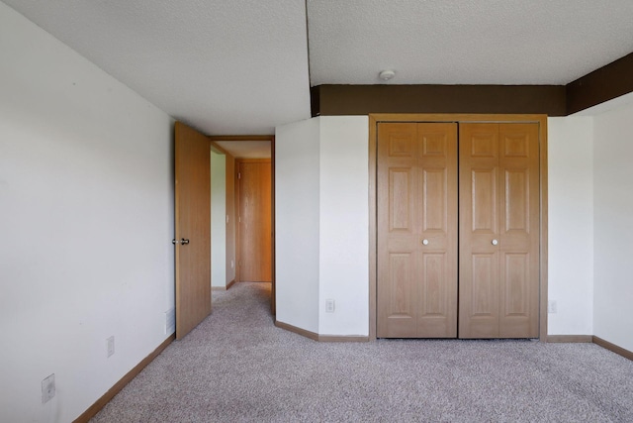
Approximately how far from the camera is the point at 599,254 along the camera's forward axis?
2.46 meters

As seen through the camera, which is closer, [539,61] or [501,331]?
[539,61]

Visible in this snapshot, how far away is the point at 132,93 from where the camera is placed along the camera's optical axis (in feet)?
6.70

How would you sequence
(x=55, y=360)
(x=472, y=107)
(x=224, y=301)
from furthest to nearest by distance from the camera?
(x=224, y=301) → (x=472, y=107) → (x=55, y=360)

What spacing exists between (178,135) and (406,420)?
275 centimetres

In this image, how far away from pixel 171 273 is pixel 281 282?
40.6 inches

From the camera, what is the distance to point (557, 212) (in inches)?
99.3

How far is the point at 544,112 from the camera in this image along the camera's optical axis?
2.52 m

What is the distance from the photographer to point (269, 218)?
4707 millimetres

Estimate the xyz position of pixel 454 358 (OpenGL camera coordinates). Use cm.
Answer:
(111, -118, -224)

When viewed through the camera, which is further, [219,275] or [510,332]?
[219,275]

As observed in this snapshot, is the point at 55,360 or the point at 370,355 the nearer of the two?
the point at 55,360

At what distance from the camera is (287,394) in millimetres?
1800

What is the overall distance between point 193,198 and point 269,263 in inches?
87.2

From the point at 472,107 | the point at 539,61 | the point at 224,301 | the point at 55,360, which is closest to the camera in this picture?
the point at 55,360

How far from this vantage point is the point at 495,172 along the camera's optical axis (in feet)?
8.22

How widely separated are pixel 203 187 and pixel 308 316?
5.67 feet

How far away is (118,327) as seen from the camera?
6.09 feet

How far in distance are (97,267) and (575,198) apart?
380cm

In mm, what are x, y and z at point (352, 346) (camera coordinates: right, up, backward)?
(316, -1179, -2438)

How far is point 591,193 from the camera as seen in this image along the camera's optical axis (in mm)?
2516

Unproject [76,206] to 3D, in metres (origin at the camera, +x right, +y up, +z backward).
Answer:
(-1.34, 0.03, -1.56)

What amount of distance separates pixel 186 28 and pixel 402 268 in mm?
2311
